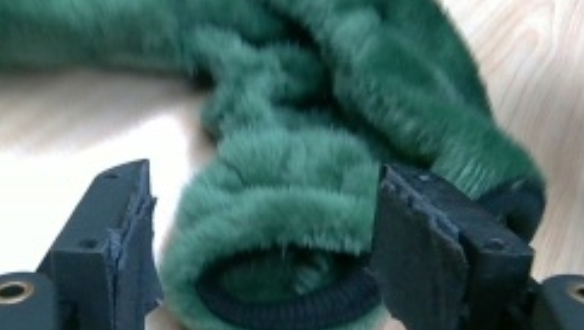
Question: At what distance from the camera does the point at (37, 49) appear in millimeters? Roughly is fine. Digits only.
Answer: 137

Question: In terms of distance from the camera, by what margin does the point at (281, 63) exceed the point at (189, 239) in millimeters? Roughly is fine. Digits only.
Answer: 47

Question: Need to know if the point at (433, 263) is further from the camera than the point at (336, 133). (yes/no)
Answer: no

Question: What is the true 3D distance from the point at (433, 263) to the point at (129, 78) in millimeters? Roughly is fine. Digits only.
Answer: 110

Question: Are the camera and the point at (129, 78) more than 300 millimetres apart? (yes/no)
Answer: no

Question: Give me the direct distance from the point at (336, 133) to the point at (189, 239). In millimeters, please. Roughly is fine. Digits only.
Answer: 57

